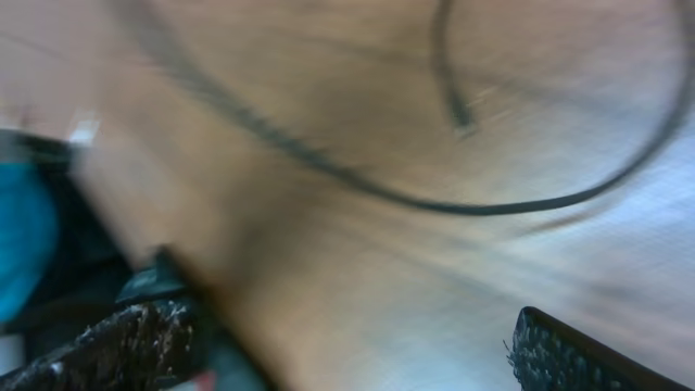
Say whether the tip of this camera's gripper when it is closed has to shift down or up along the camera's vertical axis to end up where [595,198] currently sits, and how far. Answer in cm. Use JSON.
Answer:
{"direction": "up", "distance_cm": 3.2}

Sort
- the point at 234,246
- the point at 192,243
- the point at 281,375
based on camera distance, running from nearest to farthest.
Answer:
the point at 281,375 → the point at 234,246 → the point at 192,243

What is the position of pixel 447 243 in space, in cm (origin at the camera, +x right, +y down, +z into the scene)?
(6.9, 3.3, 23.4)

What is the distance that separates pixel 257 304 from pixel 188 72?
32.2 cm

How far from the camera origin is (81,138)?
67.8cm

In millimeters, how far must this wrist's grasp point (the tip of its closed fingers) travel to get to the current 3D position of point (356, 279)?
181

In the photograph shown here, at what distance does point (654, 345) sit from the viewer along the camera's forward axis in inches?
6.66

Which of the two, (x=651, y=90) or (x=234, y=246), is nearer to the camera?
(x=651, y=90)

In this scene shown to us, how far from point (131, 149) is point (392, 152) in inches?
17.89

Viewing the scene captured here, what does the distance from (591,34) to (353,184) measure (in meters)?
0.179

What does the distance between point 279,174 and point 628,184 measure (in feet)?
0.857

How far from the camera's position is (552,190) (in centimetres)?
20.2

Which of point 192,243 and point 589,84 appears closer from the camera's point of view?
point 589,84

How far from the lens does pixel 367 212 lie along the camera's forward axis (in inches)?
10.78

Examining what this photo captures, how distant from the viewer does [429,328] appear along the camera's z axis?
9.22 inches

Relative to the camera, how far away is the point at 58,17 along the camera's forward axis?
601mm

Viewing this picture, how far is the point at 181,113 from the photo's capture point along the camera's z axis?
0.461 meters

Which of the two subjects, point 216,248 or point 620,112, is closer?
point 620,112

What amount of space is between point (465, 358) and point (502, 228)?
0.084 meters

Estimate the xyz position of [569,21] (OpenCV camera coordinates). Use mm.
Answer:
(134, -103, 207)

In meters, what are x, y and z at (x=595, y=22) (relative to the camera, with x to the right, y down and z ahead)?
(0.144, -0.098, 0.200)

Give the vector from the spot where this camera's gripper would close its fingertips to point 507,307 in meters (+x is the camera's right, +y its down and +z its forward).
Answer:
(0.097, 0.033, 0.113)

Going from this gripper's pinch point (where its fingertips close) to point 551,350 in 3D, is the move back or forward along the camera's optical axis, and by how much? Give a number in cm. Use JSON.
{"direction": "back", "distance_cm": 1.7}

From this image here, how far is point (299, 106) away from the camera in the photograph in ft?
1.089

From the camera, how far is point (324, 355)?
11.07 inches

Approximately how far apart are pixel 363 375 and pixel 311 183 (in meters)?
0.159

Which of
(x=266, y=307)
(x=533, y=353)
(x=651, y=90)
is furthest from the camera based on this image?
(x=266, y=307)
